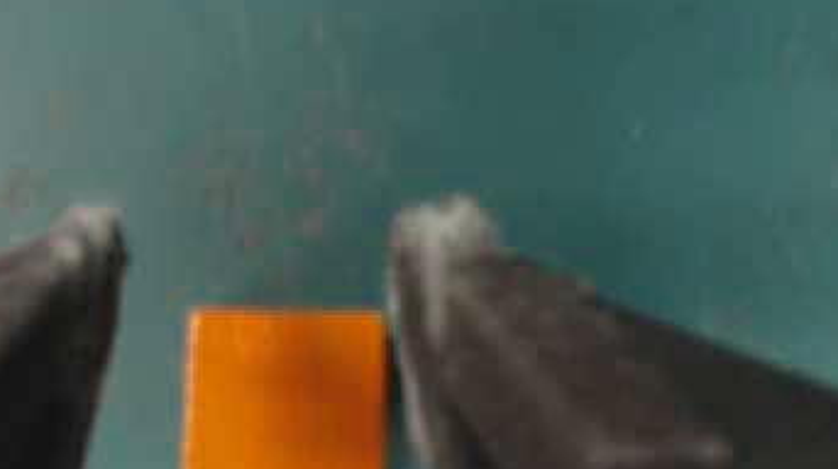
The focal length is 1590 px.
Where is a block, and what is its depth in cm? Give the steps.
Pixel: (284, 416)
Opposite edges: (182, 412), (392, 415)
Apparent size = sqrt((392 - 182)^2 + (415 - 412)^2) = 210 px
Actual size: about 2.6 cm
Distance = focal length * actual size / apparent size = 1590 * 2.6 / 210 = 19.7 cm
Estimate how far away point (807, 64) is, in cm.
22.2
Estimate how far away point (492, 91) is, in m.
0.223
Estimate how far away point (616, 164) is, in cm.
22.1
